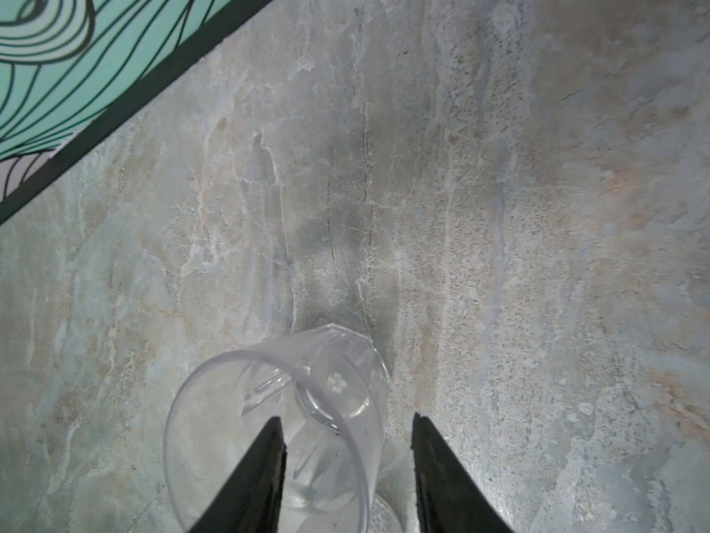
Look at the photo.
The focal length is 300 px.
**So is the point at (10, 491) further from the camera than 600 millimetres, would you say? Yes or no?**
no

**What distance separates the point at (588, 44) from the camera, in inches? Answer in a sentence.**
In this image, the depth of the point at (588, 44) is roughly 6.2 inches.

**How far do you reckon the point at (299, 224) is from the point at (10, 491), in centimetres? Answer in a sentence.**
The vector from the point at (299, 224) to the point at (10, 491) has a length of 40.2 centimetres.

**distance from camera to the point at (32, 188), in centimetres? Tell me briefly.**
The point at (32, 188) sits 29.1 centimetres from the camera.

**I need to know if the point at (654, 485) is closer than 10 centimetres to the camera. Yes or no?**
no

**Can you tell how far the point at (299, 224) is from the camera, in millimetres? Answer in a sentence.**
Relative to the camera, the point at (299, 224) sits at a depth of 202 millimetres.

